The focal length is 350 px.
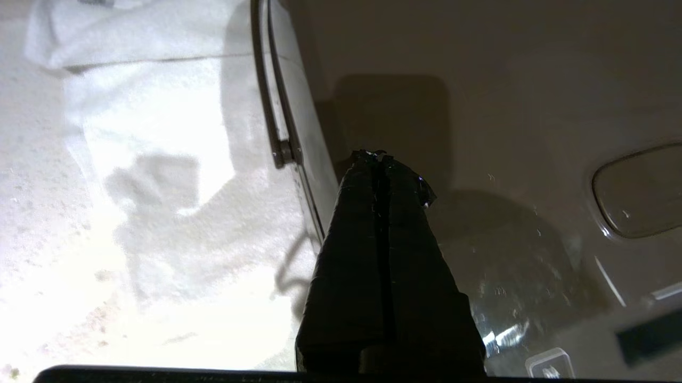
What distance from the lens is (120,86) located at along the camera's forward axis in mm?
357

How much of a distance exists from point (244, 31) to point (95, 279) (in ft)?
0.95

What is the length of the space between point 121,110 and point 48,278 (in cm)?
17.3

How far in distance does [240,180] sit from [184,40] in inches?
6.29

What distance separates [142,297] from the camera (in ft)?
1.08

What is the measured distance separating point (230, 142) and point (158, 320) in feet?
0.61

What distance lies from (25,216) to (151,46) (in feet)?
0.67

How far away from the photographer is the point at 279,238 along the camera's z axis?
35.6 cm

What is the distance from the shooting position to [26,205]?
329 millimetres

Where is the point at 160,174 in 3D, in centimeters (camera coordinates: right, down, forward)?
(-17.9, -2.0, 35.1)

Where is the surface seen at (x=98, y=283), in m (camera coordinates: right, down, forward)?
(-0.224, 0.083, 0.325)

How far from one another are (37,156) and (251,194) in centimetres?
20.6

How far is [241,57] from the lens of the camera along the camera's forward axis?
1.237 ft

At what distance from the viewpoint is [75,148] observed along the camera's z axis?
0.34 m

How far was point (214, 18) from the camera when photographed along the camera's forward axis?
1.221 feet

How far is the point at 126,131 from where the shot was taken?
1.157ft

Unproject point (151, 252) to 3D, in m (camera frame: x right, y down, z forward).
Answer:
(-0.181, 0.056, 0.337)

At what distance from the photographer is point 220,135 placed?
0.36 m
